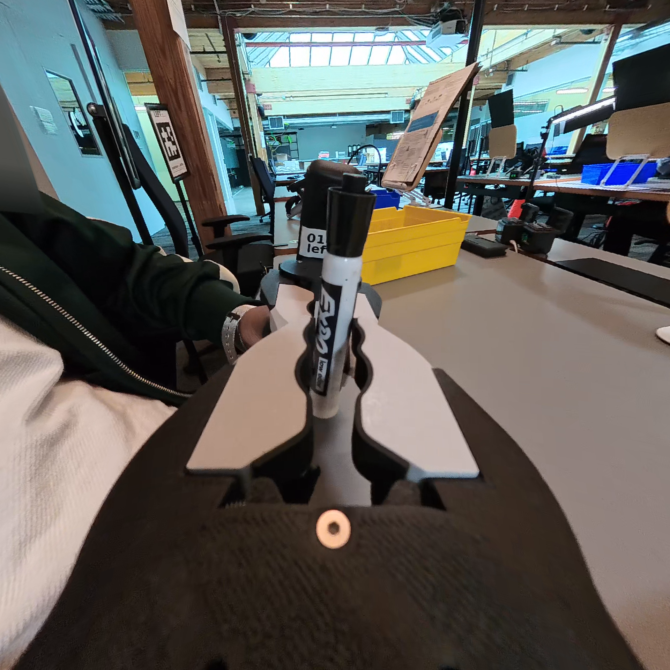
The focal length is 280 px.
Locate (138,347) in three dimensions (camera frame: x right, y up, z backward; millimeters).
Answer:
(-273, -17, -391)

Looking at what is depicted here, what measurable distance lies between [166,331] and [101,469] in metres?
0.236

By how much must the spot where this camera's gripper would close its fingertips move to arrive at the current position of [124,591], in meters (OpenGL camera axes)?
(-0.032, -0.046, 0.103)

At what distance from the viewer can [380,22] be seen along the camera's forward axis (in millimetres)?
4550

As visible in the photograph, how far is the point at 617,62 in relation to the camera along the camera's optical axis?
1363 millimetres

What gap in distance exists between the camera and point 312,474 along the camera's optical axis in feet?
0.737

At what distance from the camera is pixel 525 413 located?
0.265 m

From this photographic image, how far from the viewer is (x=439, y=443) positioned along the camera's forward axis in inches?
2.79

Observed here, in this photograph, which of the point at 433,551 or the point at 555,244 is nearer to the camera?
the point at 433,551

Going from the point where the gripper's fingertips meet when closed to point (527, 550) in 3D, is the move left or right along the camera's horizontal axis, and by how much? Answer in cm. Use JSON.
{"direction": "right", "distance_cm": 3.6}

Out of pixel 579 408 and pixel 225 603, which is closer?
pixel 225 603

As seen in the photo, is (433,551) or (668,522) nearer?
(433,551)

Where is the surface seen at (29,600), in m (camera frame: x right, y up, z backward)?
(-0.155, -0.134, -0.142)

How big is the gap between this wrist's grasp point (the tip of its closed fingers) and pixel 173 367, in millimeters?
402

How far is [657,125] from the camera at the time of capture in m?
1.355

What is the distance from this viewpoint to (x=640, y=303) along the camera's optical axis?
43.3 centimetres

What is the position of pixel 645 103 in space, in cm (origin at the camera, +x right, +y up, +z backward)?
(150.2, 112.3, -136.2)

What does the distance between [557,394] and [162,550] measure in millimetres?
347

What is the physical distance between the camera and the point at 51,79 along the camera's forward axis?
3173mm

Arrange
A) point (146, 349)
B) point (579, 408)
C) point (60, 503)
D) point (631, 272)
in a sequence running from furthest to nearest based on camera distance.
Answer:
point (631, 272)
point (146, 349)
point (579, 408)
point (60, 503)

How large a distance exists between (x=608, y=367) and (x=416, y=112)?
4.663ft

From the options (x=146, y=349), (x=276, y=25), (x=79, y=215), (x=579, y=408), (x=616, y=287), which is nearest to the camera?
(x=579, y=408)

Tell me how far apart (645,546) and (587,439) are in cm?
8.1

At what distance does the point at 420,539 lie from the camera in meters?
0.049

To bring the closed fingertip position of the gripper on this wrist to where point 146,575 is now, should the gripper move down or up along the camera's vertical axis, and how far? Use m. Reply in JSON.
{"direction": "down", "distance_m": 0.045}

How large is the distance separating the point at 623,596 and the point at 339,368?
201 mm

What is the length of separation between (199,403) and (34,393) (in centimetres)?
21.1
